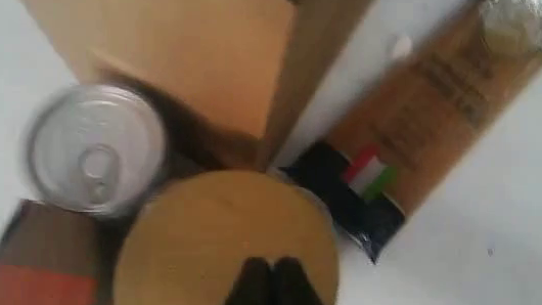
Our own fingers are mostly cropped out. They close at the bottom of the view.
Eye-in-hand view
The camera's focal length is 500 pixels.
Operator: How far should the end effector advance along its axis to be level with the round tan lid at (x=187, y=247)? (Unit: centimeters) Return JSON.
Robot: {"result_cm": 8.5}
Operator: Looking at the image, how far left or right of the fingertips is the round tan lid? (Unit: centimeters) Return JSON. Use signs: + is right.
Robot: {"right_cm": -3.4}
